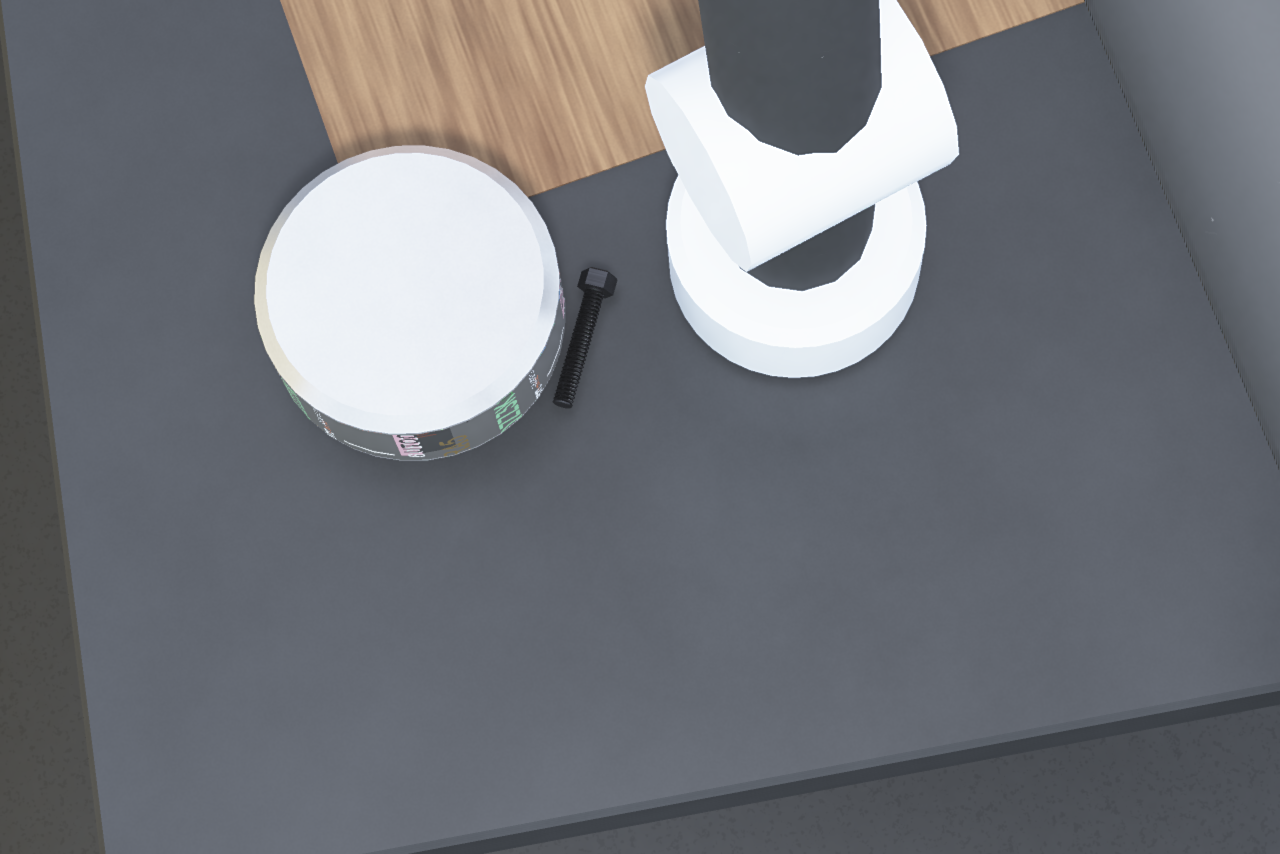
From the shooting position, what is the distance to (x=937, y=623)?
2.449 feet

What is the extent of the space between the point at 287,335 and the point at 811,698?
0.576 feet

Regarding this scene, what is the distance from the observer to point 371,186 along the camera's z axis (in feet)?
2.467

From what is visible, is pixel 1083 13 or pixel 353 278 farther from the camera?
pixel 1083 13

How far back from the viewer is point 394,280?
744mm

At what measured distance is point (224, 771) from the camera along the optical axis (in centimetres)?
74.2

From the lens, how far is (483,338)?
0.738 metres

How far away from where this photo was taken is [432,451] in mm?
753

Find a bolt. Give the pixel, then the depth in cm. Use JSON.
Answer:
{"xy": [583, 331], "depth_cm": 76.8}

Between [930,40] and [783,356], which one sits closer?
[783,356]

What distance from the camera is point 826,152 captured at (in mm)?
654

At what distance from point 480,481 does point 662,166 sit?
0.108 metres

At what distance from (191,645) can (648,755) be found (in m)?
0.132

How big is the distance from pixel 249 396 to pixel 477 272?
8.1cm

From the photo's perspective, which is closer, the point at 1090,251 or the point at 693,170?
the point at 693,170

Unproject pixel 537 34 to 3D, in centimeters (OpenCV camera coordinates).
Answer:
(-3.1, -11.7, 80.2)

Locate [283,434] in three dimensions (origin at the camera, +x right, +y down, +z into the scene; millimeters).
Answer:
(-102, 2, 770)

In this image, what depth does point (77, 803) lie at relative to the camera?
142.9cm
